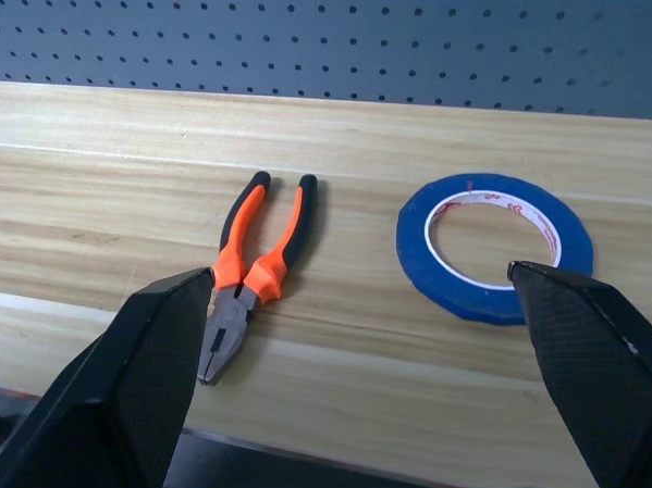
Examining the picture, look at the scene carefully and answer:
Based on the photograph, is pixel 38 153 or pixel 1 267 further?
pixel 38 153

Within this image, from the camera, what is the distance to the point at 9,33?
1.261 feet

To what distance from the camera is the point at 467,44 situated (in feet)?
1.025

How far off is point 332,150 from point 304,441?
7.99 inches

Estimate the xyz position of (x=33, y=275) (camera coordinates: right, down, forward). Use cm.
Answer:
(-17.7, 1.9, 25.5)

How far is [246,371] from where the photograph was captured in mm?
211

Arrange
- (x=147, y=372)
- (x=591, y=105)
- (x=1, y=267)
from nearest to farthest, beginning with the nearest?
(x=147, y=372)
(x=1, y=267)
(x=591, y=105)

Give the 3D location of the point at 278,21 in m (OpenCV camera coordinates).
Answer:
(-0.037, -0.171, 0.326)

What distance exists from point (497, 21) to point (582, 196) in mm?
135

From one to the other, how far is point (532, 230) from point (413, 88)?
15.9cm

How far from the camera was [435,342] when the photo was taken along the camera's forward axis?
0.216 m

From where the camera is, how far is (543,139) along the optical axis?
1.022 ft

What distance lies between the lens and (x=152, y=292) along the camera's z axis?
7.8 centimetres

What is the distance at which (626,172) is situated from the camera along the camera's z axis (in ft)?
0.940

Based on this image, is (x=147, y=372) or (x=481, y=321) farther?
(x=481, y=321)

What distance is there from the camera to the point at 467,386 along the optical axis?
20.2cm

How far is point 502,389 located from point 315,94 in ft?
0.898

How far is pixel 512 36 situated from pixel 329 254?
0.208 meters

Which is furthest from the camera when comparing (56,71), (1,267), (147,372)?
(56,71)

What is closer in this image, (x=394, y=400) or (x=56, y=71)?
(x=394, y=400)

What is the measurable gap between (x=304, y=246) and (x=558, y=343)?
18.6 centimetres

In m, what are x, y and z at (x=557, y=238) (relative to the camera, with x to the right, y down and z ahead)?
(0.133, -0.003, 0.245)

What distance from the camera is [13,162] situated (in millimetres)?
332
